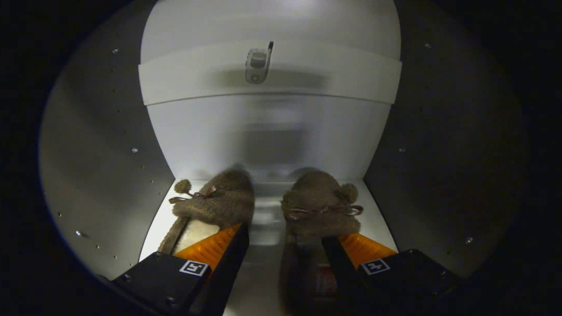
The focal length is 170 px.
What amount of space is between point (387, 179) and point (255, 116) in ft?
0.653

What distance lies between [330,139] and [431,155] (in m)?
0.134

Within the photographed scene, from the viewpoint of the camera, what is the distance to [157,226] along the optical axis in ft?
0.587

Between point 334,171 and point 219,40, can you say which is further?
point 334,171

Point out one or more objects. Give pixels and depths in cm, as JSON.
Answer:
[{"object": "smooth white cabinet", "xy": [272, 136], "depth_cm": 21.9}]

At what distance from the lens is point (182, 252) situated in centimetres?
8.2

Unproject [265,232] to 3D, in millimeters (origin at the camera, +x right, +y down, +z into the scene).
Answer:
(-20, 106, 192)

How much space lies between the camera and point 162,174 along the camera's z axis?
0.236 meters

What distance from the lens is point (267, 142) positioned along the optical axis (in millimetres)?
225

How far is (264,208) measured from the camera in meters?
0.225

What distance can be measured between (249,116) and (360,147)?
16.2cm

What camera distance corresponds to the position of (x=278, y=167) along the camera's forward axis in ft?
0.838

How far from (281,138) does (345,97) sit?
10.2 centimetres

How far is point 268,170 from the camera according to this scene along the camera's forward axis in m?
0.260

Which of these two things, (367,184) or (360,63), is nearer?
(360,63)

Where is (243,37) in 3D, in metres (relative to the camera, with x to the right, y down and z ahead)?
(-0.043, -0.150, 0.135)

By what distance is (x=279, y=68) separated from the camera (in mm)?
160

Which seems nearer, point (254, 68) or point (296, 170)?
point (254, 68)
